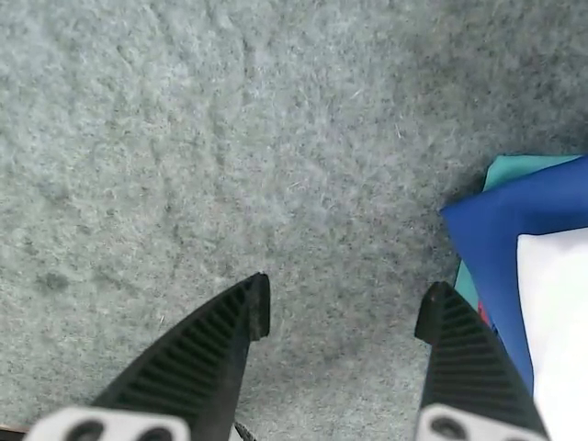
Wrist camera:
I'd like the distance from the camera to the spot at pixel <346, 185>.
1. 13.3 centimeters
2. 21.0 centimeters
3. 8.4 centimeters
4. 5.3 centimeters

2. 21.0 centimeters

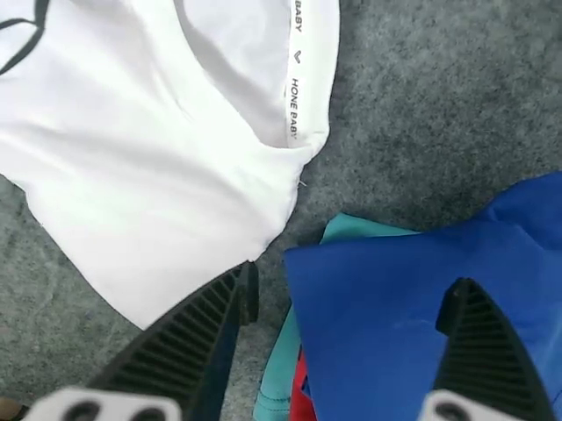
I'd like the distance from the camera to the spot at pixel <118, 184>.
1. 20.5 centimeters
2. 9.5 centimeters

1. 20.5 centimeters

